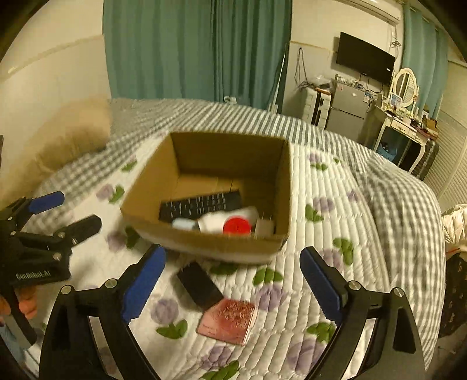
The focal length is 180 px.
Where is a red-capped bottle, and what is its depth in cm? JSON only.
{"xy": [233, 224], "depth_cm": 23.0}
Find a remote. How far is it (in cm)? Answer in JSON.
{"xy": [201, 205], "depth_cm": 31.4}
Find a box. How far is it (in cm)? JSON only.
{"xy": [204, 243], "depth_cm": 20.9}
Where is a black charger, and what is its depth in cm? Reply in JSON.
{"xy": [200, 286], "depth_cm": 21.7}
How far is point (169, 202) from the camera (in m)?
0.320
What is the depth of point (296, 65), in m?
1.592
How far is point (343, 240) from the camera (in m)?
0.236
